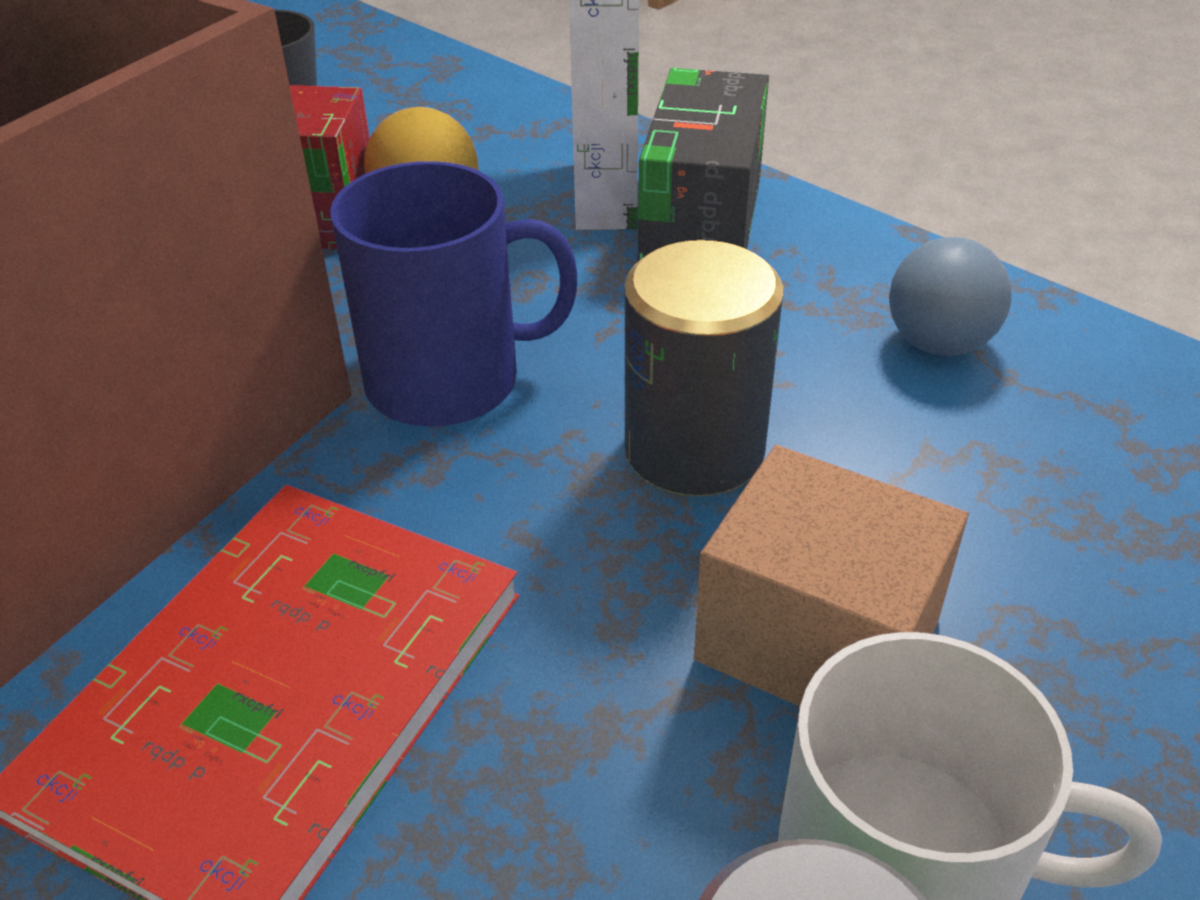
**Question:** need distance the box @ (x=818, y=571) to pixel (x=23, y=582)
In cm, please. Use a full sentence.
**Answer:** A string stretched from the box @ (x=818, y=571) to pixel (x=23, y=582) would measure 33.8 centimetres.

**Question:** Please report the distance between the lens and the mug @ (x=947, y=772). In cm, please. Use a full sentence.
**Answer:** The image puts the mug @ (x=947, y=772) at a depth of 47.6 centimetres.

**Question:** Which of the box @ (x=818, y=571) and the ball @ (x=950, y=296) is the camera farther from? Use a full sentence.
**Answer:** Looking at the box @ (x=818, y=571) and the ball @ (x=950, y=296), the one further back is the ball.

